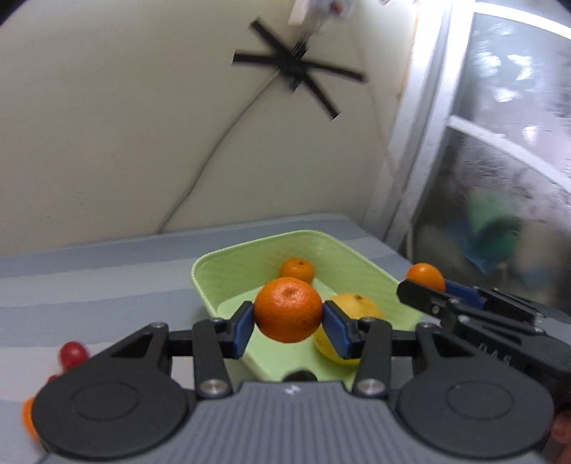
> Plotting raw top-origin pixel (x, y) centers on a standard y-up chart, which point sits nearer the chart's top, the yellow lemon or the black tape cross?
the yellow lemon
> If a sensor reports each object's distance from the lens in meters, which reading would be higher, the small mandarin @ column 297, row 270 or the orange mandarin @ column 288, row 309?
the small mandarin
